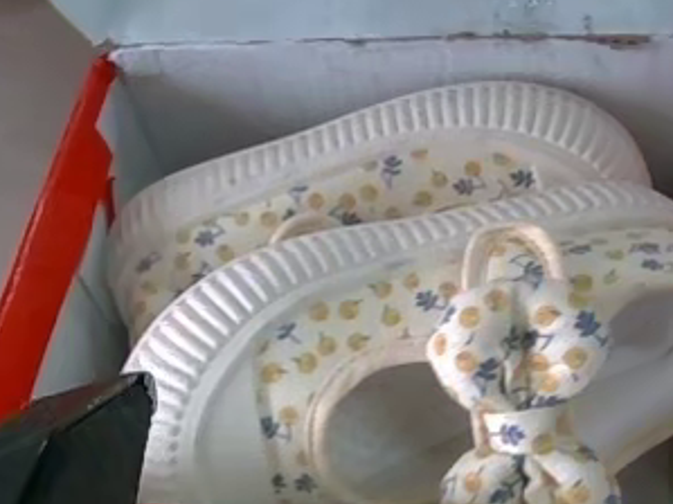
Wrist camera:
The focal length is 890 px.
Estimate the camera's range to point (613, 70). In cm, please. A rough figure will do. 26 cm
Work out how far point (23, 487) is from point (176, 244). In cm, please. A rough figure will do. 19 cm
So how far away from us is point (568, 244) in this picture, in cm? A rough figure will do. 22 cm
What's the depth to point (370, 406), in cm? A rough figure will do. 22 cm
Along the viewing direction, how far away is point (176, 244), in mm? 262 mm
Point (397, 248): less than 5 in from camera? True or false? false
